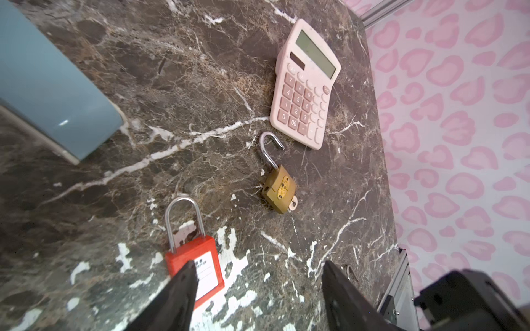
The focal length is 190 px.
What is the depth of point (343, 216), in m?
0.368
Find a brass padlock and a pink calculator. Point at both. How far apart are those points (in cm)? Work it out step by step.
Brass padlock: pixel (278, 189), depth ≈ 23.1 cm
Pink calculator: pixel (308, 66), depth ≈ 28.4 cm
Difference across the image ≈ 17.8 cm
Depth difference = 28.4 - 23.1 = 5.3 cm
Total distance = √(difference across the image² + depth difference²) = √(17.8² + 5.3²) = 18.6 cm
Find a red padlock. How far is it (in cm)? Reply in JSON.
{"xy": [199, 251], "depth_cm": 15.8}
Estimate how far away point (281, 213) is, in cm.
24.1
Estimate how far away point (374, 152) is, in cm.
51.6
